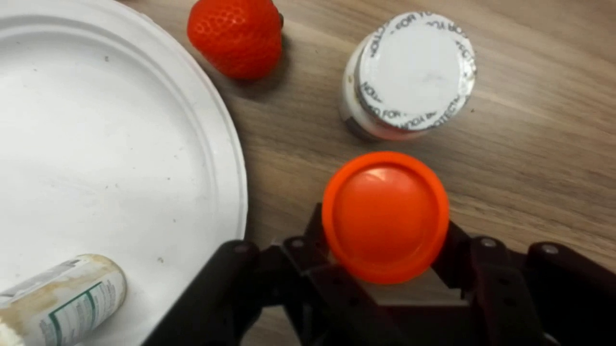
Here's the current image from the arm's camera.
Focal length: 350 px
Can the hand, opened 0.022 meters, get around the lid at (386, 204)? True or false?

false

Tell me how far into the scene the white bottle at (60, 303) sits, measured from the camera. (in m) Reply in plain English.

Measured from the camera, the white bottle at (60, 303) is 0.169 meters away.

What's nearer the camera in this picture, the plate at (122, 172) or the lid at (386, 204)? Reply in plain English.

Weighing the plate at (122, 172) against the lid at (386, 204) for camera distance, the nearer is the lid.

